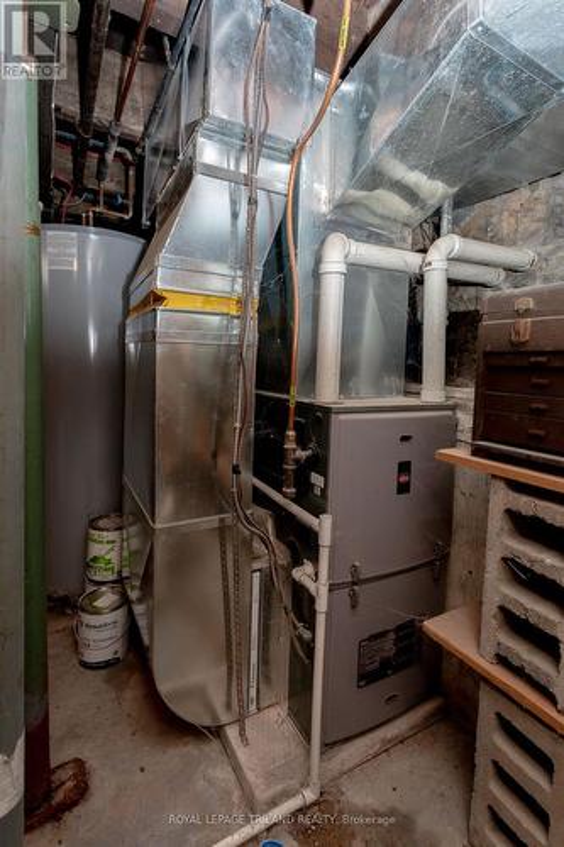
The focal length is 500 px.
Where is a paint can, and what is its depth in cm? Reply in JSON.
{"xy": [102, 625], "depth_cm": 114.3}
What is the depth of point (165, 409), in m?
0.89
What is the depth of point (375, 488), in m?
0.92
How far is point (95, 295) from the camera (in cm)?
133.1
